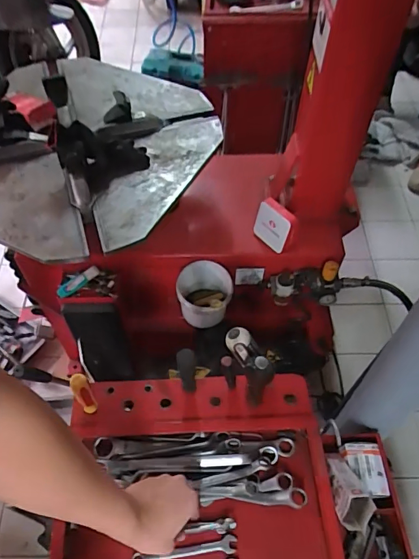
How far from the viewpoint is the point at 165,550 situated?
469mm

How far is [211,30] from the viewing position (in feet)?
4.331

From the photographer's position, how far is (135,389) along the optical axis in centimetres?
64.2

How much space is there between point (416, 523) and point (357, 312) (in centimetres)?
72.4

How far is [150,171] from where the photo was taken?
3.109ft

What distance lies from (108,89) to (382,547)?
1.092 m

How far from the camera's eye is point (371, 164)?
6.944 feet

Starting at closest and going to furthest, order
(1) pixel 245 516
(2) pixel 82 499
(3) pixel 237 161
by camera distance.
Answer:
(2) pixel 82 499 → (1) pixel 245 516 → (3) pixel 237 161

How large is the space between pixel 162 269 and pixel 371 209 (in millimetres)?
1199

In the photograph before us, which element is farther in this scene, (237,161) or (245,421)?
(237,161)

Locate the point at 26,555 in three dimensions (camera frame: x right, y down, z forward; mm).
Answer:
(-492, 740, 1088)

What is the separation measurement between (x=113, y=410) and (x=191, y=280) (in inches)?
19.11

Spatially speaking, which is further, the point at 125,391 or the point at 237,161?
the point at 237,161

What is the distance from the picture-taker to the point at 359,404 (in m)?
0.636

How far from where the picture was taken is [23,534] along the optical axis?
1.116 metres

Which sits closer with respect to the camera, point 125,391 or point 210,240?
point 125,391

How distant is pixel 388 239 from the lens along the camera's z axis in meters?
1.838

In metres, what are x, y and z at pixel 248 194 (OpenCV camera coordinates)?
(0.098, -0.212, 1.176)

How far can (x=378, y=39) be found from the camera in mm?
815

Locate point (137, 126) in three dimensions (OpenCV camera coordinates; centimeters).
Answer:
(-15.7, -32.4, 100.7)

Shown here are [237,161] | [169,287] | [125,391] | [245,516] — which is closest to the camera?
[245,516]

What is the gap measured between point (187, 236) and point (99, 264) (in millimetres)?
301

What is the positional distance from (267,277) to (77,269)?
45.5 centimetres
